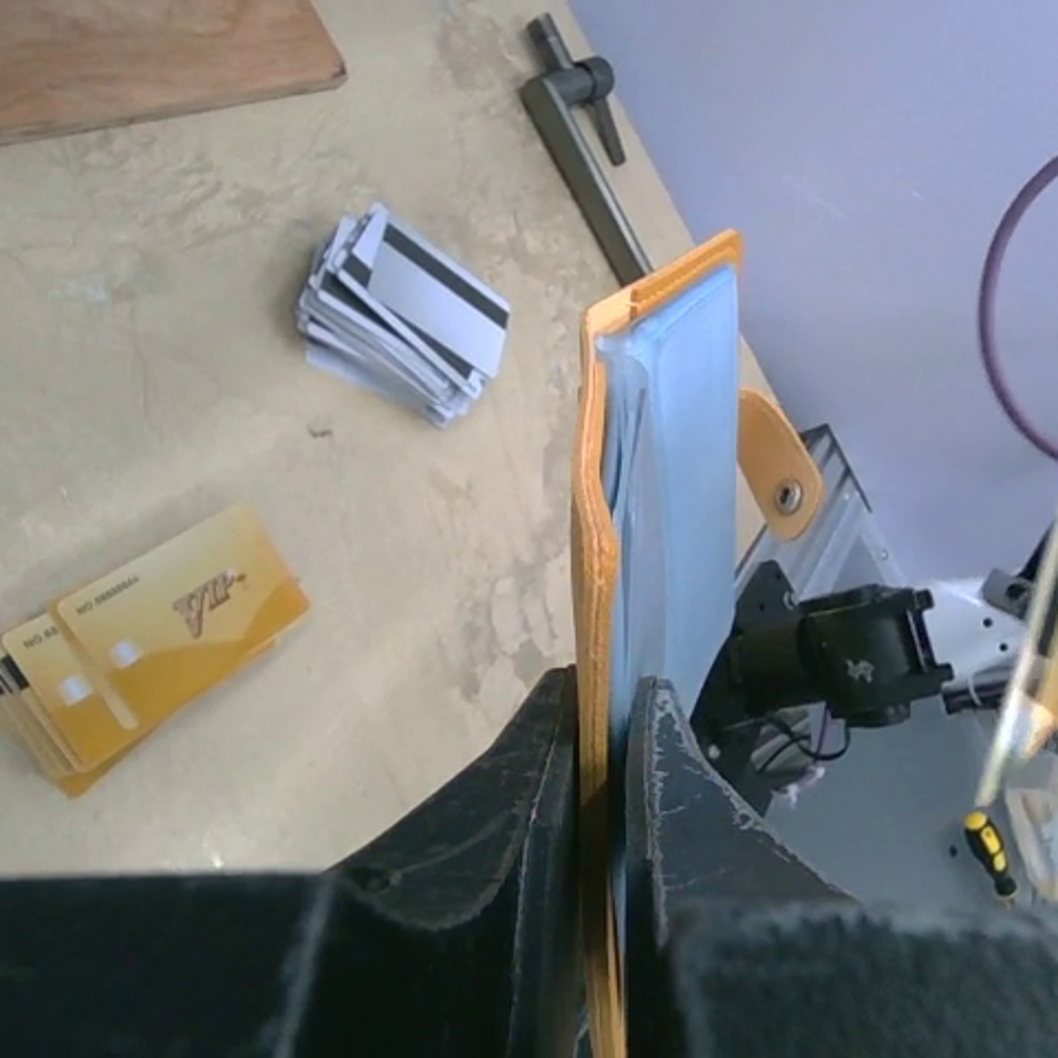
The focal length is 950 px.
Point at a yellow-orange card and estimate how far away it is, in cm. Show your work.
Location: (164, 622)
Endpoints: (93, 671), (279, 556)
Size in the image = √((279 - 93)² + (671 - 556)²) = 219 px
Actual size ≈ 8.3 cm
Distance from the camera = focal length × actual size / size in the image = 950 × 8.3 / 219 = 36.0 cm
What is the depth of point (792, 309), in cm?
83.4
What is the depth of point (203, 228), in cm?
44.2
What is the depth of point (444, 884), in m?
0.070
